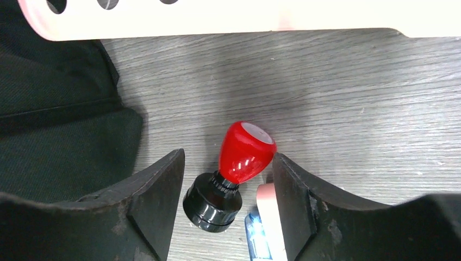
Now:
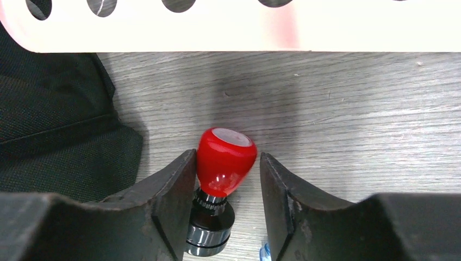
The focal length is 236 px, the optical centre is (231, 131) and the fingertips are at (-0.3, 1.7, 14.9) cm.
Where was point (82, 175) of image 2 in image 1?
[81, 152]
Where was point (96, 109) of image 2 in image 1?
[102, 93]
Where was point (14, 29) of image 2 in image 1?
[35, 21]
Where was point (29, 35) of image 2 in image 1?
[47, 26]
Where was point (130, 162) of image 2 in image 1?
[130, 142]
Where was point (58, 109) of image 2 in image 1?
[69, 90]
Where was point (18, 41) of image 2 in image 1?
[37, 30]
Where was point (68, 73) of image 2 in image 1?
[79, 61]
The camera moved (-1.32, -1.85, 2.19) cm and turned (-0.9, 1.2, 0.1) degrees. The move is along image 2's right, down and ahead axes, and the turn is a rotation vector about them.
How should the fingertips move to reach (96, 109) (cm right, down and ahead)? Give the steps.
In image 1: (102, 93)
Lens distortion: small
With the camera's turn undone = (102, 93) rotated by (0.9, -1.2, -0.1) degrees = (95, 89)
Parallax in y = 89 - 109 = -20 px
Pixels from centre = 89 - 131 = -42 px
Depth = (focal length * move down - pixels from centre * move ahead) / parallax = (236 * (-1.85) - (-42) * 2.19) / (-20) = (-436.6 - (-91.98)) / (-20) = -344.62 / (-20) = 17.2 cm
Right of the camera: about -10.0 cm
Down from the camera: about -1.6 cm
Offset = (right, down, depth) - fingertips = (-10.0, -1.6, 17.2) - (-0.3, 1.7, 14.9) = (-9.7, -3.3, 2.3) cm
Between the fingers? no
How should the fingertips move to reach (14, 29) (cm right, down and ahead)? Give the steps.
In image 1: (35, 21)
Lens distortion: small
With the camera's turn undone = (35, 21) rotated by (0.9, -1.2, -0.1) degrees = (25, 15)
Parallax in y = 15 - 29 = -14 px
Pixels from centre = 15 - 131 = -116 px
Depth = (focal length * move down - pixels from centre * move ahead) / parallax = (236 * (-1.85) - (-116) * 2.19) / (-14) = (-436.6 - (-254.04)) / (-14) = -182.56 / (-14) = 13.0 cm
Right of the camera: about -12.1 cm
Down from the camera: about -5.7 cm
Offset = (right, down, depth) - fingertips = (-12.1, -5.7, 13.0) - (-0.3, 1.7, 14.9) = (-11.8, -7.4, -1.9) cm
Between the fingers? no
